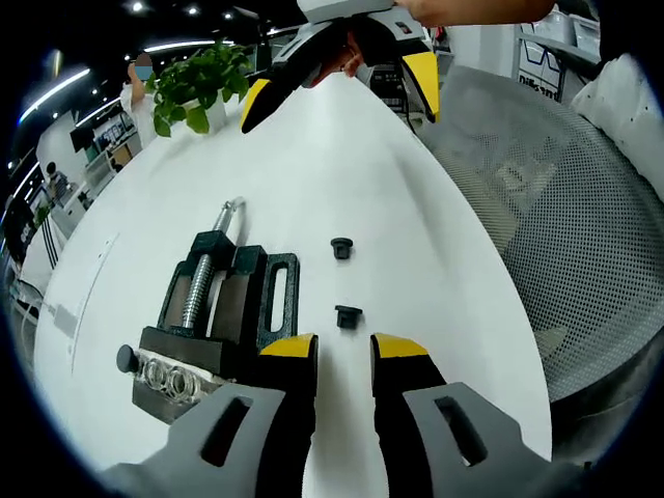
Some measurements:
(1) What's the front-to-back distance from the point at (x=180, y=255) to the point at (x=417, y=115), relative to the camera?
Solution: That's about 201.1 centimetres.
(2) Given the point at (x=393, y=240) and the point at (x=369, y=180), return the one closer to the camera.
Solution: Pretty sure it's the point at (x=393, y=240).
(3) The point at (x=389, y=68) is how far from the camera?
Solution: About 200.8 centimetres from the camera.
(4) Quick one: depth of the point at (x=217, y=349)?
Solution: Depth: 9.3 centimetres.
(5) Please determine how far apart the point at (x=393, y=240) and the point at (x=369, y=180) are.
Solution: Somewhere around 10.0 centimetres.
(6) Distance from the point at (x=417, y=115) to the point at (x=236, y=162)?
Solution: Approximately 258.4 centimetres.
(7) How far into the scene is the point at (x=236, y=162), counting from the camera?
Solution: I'd estimate 33.8 centimetres.
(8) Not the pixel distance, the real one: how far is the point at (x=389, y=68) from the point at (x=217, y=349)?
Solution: It comes to 297.1 centimetres.
